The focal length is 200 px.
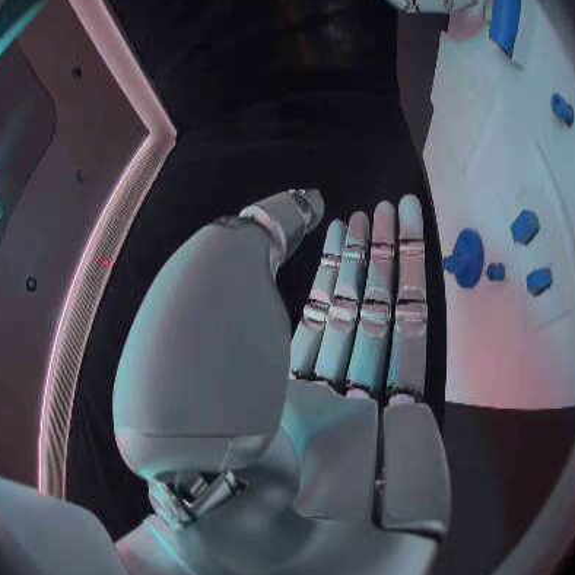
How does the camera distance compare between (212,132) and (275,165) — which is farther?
(212,132)

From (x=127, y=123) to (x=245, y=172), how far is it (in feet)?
3.96

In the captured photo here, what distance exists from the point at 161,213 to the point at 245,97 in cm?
78.6

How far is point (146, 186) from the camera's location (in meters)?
1.19

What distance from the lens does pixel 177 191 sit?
3.309 ft

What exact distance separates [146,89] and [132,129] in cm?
33.7

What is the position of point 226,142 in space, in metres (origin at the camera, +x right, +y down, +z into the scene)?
(-0.342, -0.664, 0.959)

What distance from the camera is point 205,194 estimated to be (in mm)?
895

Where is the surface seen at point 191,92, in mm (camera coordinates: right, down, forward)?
(-679, -1118, 1014)

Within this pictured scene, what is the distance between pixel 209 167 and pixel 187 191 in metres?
0.17

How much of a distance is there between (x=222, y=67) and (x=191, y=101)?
1.318ft

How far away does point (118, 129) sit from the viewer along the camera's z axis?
0.93 meters

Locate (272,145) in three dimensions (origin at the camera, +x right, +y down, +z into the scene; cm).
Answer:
(-6.6, -53.5, 82.0)

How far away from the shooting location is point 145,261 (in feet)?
3.12

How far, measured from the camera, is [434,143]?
0.26 m

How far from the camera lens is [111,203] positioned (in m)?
1.00

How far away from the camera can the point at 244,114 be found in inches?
38.61

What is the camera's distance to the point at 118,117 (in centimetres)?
90.6

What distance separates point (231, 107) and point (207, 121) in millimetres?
251
